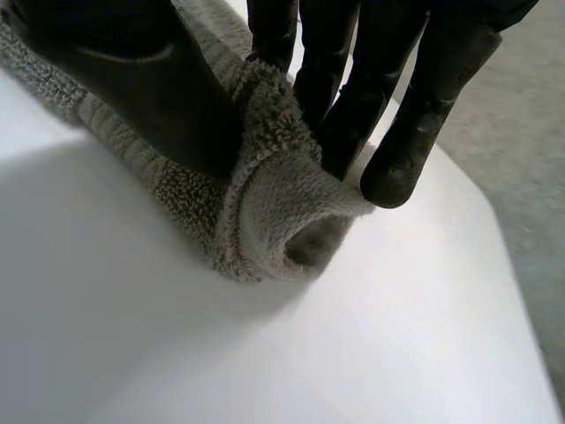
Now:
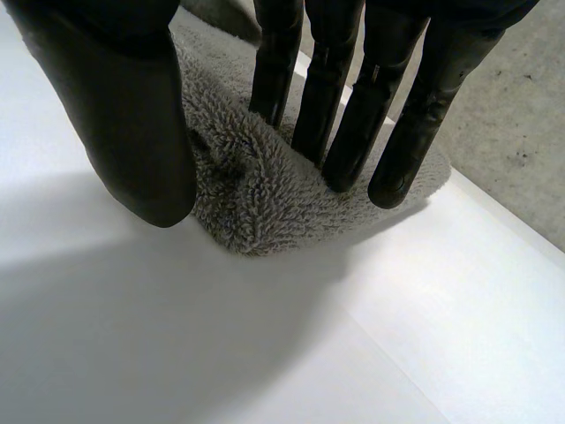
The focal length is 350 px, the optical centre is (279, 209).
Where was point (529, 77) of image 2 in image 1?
out of view
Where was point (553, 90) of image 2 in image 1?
out of view
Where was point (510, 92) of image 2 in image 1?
out of view
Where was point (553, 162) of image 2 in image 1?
out of view
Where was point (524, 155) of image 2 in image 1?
out of view
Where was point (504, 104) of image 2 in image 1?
out of view
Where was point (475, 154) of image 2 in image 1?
out of view
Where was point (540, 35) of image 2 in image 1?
out of view
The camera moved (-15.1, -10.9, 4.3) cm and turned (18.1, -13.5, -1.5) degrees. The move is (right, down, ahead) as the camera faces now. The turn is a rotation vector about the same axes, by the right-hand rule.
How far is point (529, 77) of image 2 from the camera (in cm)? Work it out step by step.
Same point in image 1: out of view, so can't triangulate
Depth ≈ 51.7 cm
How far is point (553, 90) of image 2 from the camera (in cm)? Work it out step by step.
Same point in image 1: out of view, so can't triangulate
Depth ≈ 50.3 cm
